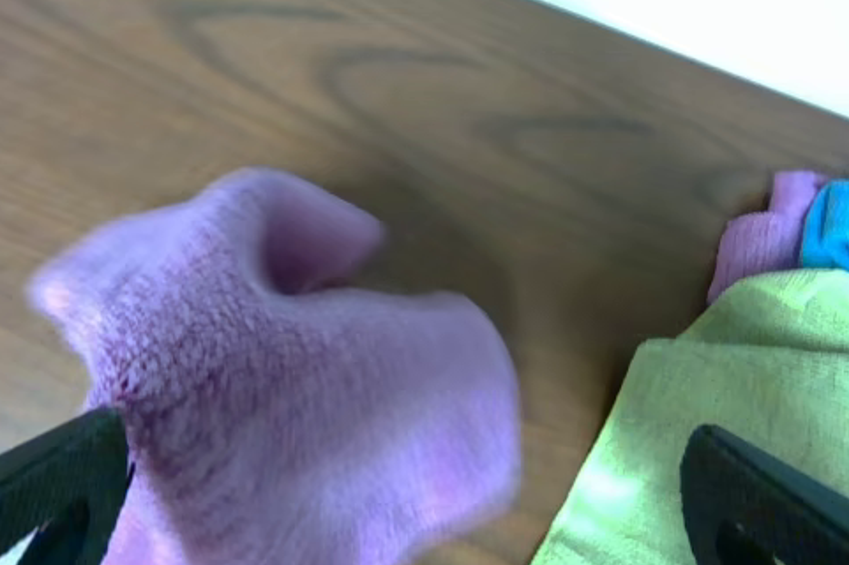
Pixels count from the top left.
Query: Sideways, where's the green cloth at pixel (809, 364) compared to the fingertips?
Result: 189 millimeters to the right.
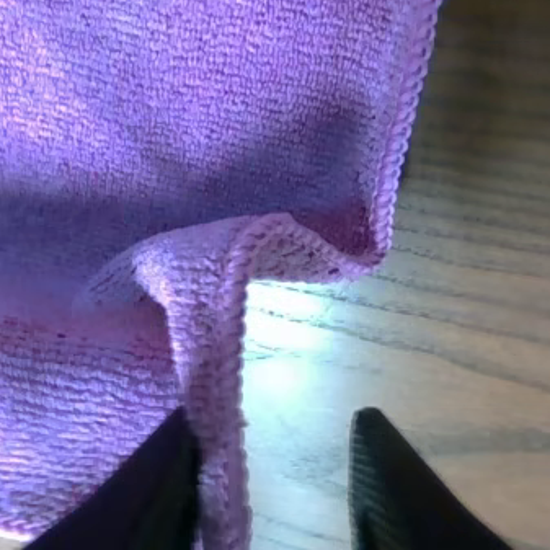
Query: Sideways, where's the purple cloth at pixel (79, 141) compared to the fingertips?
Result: 46 millimeters to the left.
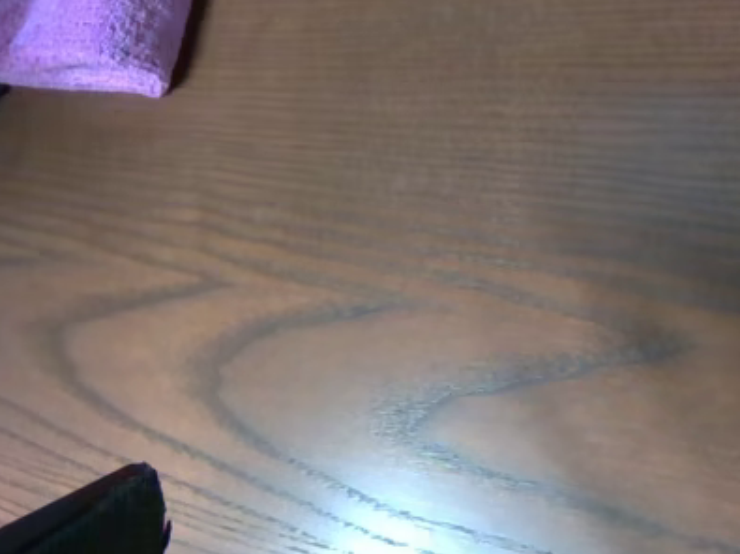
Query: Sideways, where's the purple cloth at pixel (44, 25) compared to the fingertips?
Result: 195 millimeters to the left.
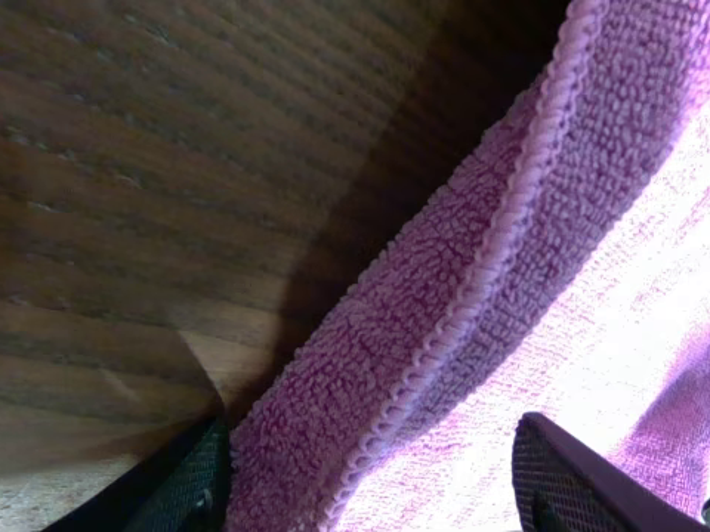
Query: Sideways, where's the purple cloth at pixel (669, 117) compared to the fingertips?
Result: 46 millimeters to the right.
